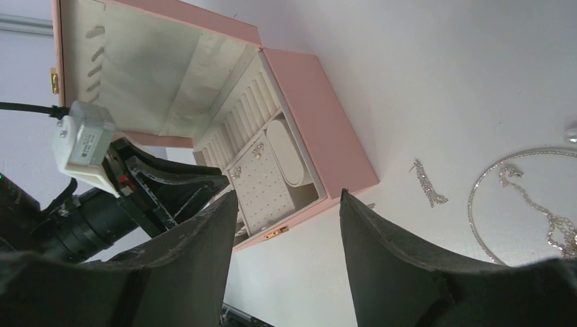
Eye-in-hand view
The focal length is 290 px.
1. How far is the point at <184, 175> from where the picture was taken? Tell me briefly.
The point at <184, 175> lies at roughly 12.5 inches from the camera.
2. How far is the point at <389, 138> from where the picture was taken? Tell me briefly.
The point at <389, 138> lies at roughly 11.7 inches from the camera.
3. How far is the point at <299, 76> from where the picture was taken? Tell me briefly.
The point at <299, 76> lies at roughly 12.3 inches from the camera.
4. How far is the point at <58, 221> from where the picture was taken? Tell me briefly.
The point at <58, 221> lies at roughly 10.1 inches from the camera.
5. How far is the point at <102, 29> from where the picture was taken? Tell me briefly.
The point at <102, 29> lies at roughly 10.2 inches from the camera.
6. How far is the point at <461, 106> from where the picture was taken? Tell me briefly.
The point at <461, 106> lies at roughly 9.5 inches from the camera.
